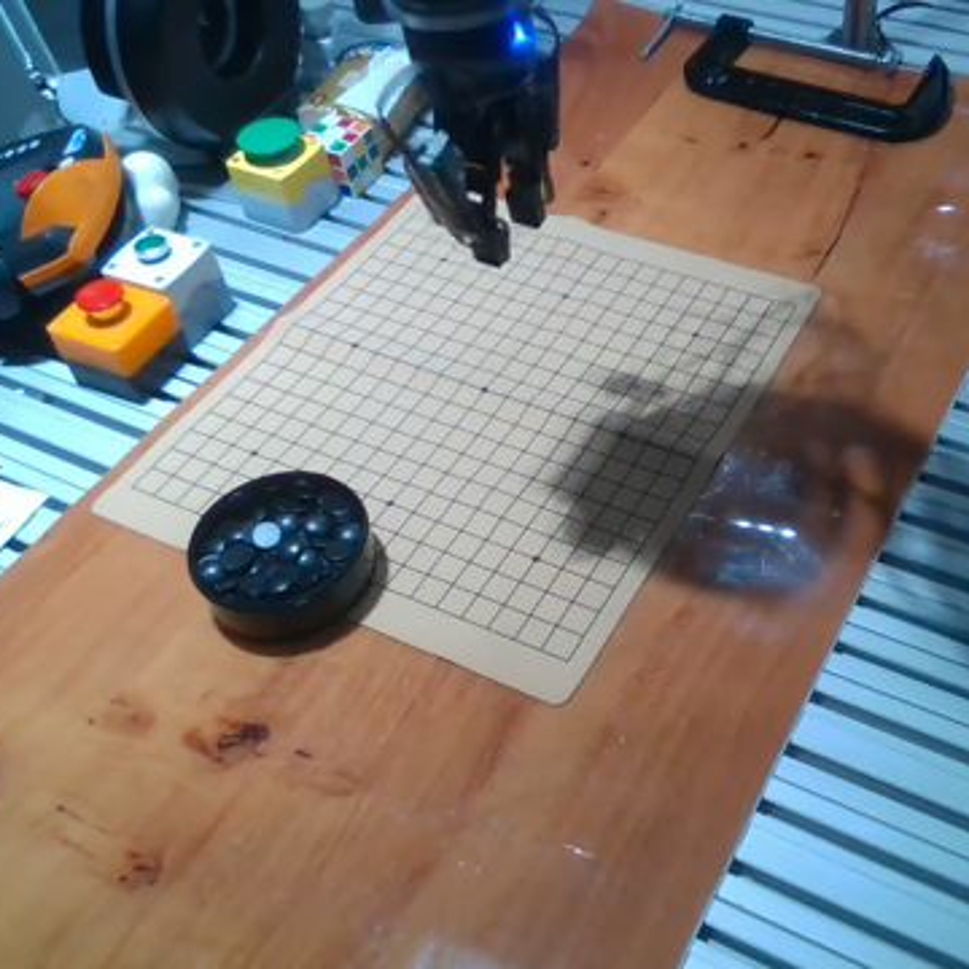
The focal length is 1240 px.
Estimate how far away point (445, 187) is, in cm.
74.9
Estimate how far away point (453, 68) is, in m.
0.719
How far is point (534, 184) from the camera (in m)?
0.839
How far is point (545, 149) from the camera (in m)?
0.840
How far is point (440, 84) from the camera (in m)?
0.730
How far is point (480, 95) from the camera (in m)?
0.731
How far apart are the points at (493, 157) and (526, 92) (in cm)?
5.3
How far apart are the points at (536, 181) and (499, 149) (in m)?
0.063
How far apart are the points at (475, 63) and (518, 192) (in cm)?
14.3
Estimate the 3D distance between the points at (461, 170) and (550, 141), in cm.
7.4
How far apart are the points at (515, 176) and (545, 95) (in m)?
0.058
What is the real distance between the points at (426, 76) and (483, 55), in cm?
4.1
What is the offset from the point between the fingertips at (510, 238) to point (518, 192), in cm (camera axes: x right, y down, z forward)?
0.5, -3.2, 0.1
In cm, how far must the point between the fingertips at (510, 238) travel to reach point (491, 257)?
3.3
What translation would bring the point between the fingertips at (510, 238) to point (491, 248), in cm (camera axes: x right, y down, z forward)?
-0.8, 1.3, -3.1
